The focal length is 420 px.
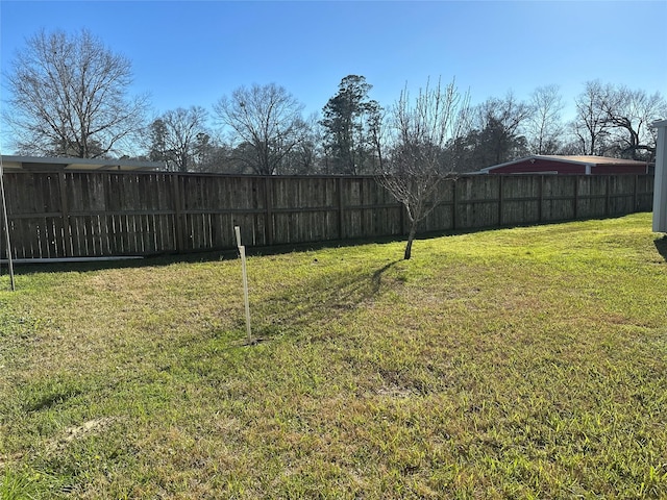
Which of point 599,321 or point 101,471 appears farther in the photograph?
point 599,321

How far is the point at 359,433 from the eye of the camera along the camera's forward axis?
2.25 m

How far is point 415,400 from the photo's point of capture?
8.53 feet

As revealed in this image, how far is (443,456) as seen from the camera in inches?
80.6

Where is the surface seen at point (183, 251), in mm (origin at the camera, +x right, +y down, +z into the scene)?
(-2935, 31, 8234)

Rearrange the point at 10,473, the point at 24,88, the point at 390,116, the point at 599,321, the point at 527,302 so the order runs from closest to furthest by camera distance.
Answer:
the point at 10,473 → the point at 599,321 → the point at 527,302 → the point at 390,116 → the point at 24,88

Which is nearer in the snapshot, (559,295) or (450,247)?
(559,295)

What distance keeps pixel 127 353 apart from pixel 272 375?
1.37m

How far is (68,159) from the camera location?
11891 millimetres

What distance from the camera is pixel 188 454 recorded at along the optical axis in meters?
2.12

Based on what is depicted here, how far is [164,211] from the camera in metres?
8.02

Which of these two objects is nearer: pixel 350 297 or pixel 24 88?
pixel 350 297

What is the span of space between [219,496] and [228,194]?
24.0 feet

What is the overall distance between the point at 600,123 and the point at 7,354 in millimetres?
50648

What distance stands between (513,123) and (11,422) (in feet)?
153

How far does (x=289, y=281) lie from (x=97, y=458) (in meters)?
3.85

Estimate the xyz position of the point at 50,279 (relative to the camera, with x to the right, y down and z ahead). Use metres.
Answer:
(-4.03, 0.42, 5.98)

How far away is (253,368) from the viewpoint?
10.3ft

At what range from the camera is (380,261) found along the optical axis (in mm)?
7023

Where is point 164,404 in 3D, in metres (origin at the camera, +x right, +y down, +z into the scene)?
(-1.06, 0.97, 2.62)

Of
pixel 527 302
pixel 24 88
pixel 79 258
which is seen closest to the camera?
pixel 527 302

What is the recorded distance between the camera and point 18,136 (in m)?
26.3

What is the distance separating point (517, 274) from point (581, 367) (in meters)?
3.06
